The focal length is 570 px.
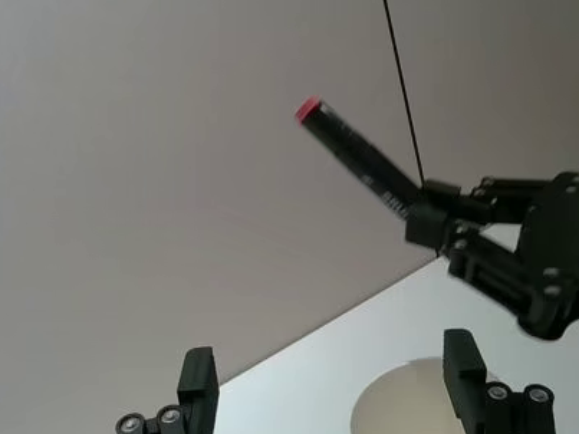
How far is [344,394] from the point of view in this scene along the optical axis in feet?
1.594

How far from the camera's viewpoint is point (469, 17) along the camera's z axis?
0.576 meters

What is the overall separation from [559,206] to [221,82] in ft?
1.058

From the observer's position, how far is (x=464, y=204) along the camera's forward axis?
21.5 cm

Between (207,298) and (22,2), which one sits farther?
(207,298)

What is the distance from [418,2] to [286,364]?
14.66 inches

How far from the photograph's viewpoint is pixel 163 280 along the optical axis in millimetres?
485

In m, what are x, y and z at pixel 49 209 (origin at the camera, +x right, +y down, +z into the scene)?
(-0.179, -0.006, 0.427)

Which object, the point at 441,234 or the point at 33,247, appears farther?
the point at 33,247

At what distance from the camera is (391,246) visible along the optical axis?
0.599m

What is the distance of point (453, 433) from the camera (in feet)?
1.043

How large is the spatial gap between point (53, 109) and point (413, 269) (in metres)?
0.396

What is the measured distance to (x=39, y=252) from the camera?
431mm

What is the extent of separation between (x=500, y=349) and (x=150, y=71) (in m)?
0.369

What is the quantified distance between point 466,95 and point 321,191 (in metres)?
0.202

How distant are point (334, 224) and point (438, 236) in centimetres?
34.1

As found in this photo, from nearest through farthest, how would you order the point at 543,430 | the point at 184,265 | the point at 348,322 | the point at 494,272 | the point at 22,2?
the point at 543,430 → the point at 494,272 → the point at 22,2 → the point at 184,265 → the point at 348,322

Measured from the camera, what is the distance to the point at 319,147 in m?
0.527

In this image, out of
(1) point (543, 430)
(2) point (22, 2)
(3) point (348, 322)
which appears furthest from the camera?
(3) point (348, 322)

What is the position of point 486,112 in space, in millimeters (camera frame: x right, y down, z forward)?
(220, -116, 620)

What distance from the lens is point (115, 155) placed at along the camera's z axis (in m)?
0.440

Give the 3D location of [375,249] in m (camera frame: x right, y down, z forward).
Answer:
(0.089, 0.033, 0.589)
